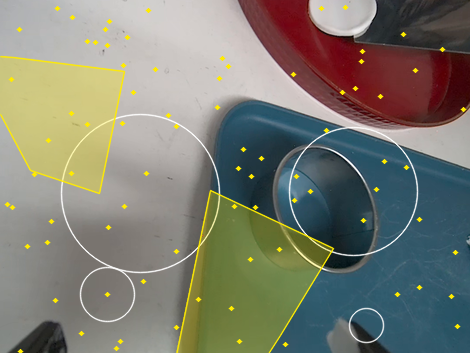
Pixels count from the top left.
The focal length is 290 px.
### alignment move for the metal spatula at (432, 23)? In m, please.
0.215 meters right, 0.075 meters up

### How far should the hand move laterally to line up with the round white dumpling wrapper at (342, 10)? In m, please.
0.136 meters right

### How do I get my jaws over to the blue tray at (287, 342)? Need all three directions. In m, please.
0.050 meters right, 0.079 meters down, 0.049 meters forward

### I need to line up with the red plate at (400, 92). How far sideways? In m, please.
0.193 meters right

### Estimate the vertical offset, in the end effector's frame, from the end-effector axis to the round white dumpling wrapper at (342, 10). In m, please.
0.085 meters up

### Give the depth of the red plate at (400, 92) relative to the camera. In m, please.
Around 0.286 meters

